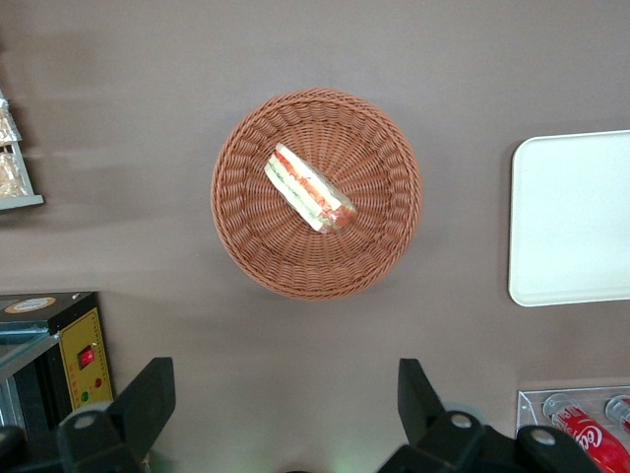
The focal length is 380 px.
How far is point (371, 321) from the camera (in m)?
0.631
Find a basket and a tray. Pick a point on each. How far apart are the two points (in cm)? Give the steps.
Basket: pixel (338, 132), depth: about 55.2 cm
Tray: pixel (569, 248), depth: about 60.1 cm
Offset across the image: about 40.6 cm
Depth offset = 60.1 - 55.2 = 4.9 cm
Straight-line distance = sqrt(offset across the image^2 + depth offset^2) = sqrt(40.6^2 + 4.9^2) = 40.9 cm
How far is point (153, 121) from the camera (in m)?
0.563
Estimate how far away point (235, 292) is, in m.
0.620
